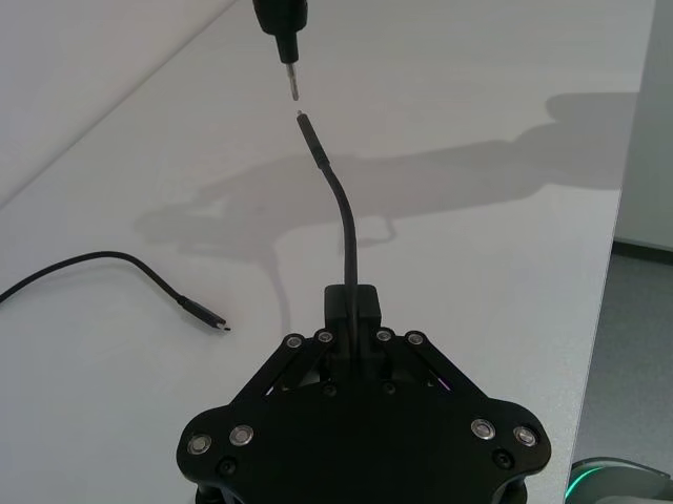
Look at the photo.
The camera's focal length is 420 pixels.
Ranking the spot at [25, 481] and the spot at [398, 118] by distance from the camera, which comes out farther? -> The spot at [398, 118] is further.
Ranking the spot at [291, 275] and the spot at [498, 455] by distance from the camera, which comes out farther? -> The spot at [291, 275] is further.
Ranking the spot at [523, 279] and the spot at [259, 437] by distance from the camera, which comes out farther? -> The spot at [523, 279] is further.
how far away is the spot at [341, 108] from the camera in this shot
Answer in cm. No need to be exact. -> Roughly 42 centimeters from the viewpoint.
How distant is the spot at [523, 279] from the spot at [259, 437] in cm? No need to be exact. -> I'd say 22 centimeters.
dist the spot at [291, 275] to the spot at [498, 455] in cm? No need to be exact. -> Somewhere around 21 centimeters.
